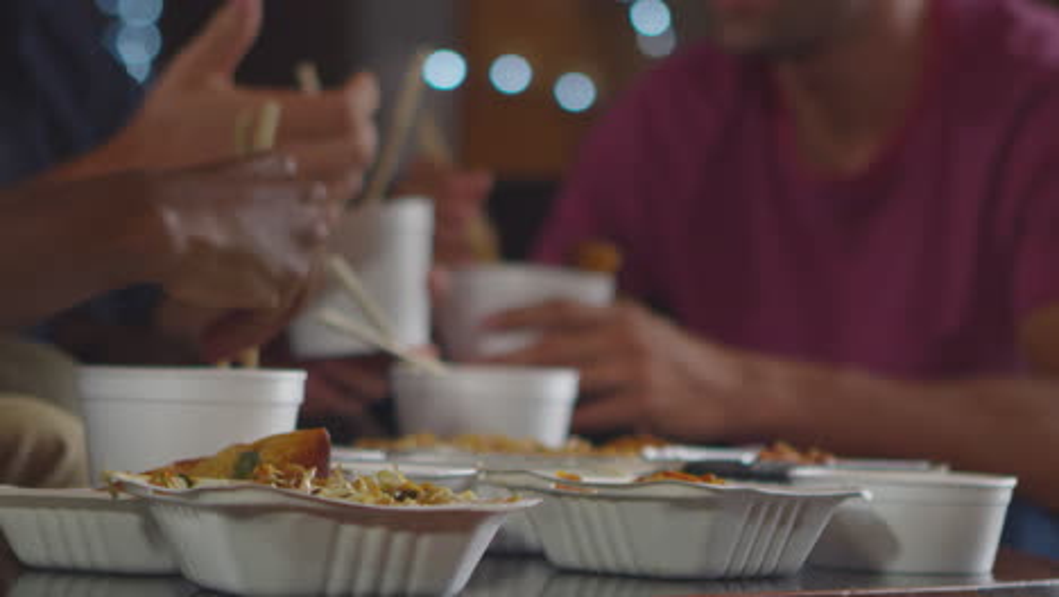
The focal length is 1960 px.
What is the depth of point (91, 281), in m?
1.11
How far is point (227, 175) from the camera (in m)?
1.08
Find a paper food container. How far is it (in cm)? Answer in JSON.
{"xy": [675, 528], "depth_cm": 88.6}
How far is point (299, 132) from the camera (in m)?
1.26
